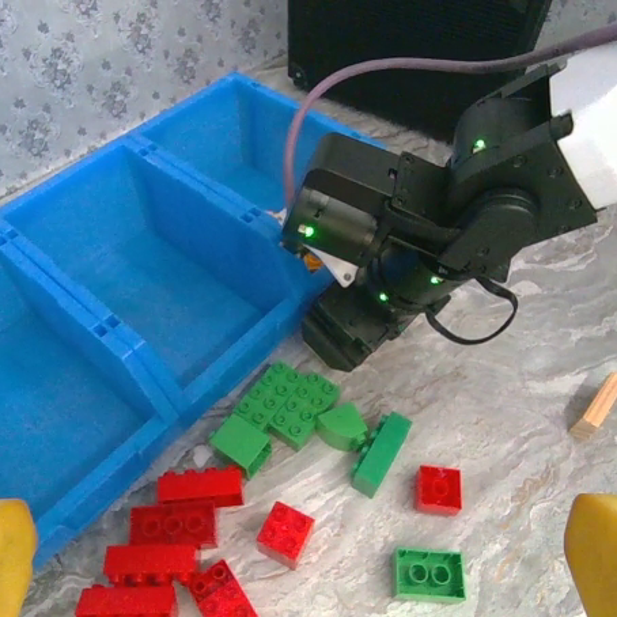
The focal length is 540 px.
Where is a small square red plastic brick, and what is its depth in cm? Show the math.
Location: (284, 536)
Edges: (273, 558), (297, 510)
Span in pixels = sqrt((297 - 273)^2 + (558 - 510)^2) = 54 px
Physical span ≈ 3.8 cm
Distance from the camera = focal length * physical span / span in pixels = 540 * 3.8 / 54 = 38.0 cm
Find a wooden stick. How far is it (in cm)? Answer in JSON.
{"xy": [586, 427], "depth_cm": 44.2}
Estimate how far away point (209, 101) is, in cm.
56.7
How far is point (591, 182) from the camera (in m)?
0.253
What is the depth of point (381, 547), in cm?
40.7
